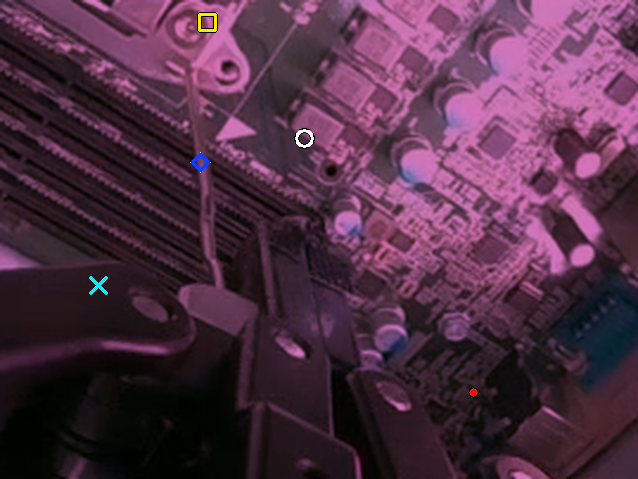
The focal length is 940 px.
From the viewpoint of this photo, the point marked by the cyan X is 0.110 m away.
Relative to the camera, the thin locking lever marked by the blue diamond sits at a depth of 0.209 m.
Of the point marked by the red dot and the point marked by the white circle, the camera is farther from the point marked by the red dot.
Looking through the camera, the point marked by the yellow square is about 0.193 m away.
